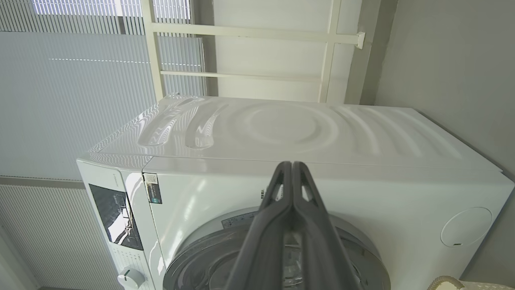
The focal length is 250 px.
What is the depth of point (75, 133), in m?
1.317
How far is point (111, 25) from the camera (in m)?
1.112
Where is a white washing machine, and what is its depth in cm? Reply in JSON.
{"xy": [176, 173], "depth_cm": 40.3}
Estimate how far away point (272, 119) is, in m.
0.611
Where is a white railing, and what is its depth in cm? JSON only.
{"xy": [330, 37], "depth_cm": 107.9}
